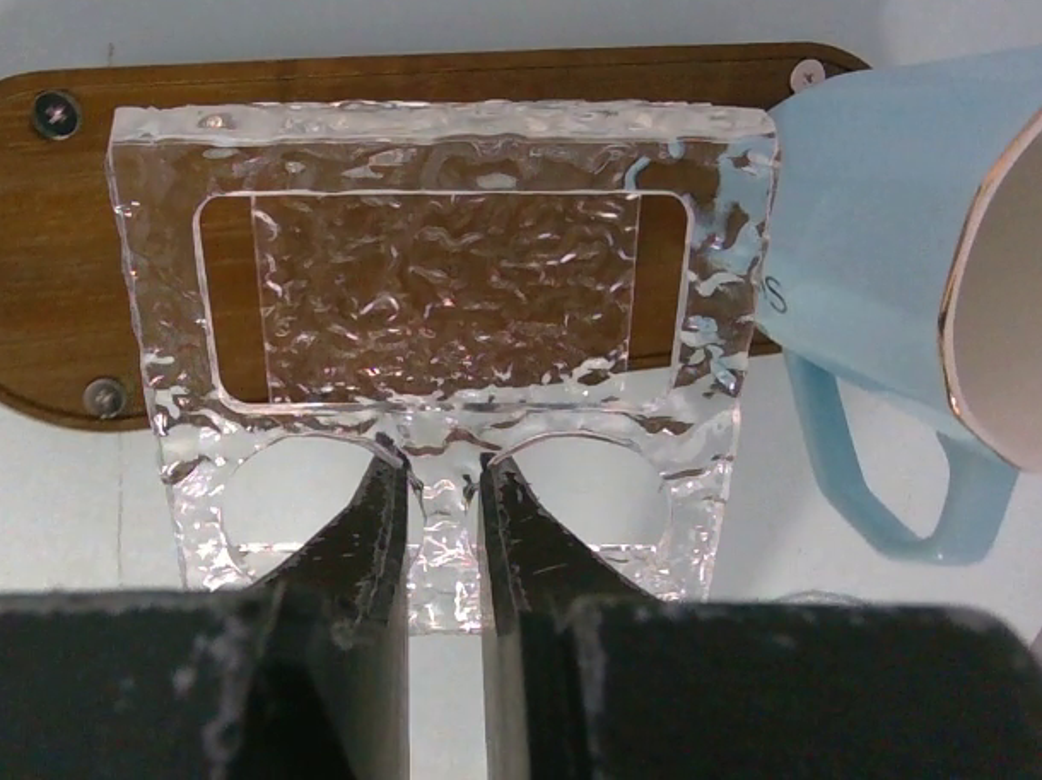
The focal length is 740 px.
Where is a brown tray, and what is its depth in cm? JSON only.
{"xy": [4, 232], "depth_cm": 19.4}
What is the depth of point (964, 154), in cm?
12.9
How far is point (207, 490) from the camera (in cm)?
13.0
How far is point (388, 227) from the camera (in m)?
0.117
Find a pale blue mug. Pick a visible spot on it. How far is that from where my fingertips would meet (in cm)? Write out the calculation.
Where the fingertips would meet: at (447, 458), depth ~ 14.9 cm
Pale blue mug: at (1000, 164), depth ~ 12.1 cm
Ahead = object depth - fingertip depth = 12.1 - 14.9 = -2.8 cm
Right of the fingertips ~ 9.2 cm
Down from the fingertips ~ -5.2 cm
Total distance = sqrt(ahead**2 + right**2 + down**2) = sqrt((-2.8)**2 + 9.2**2 + (-5.2)**2) = 10.9 cm
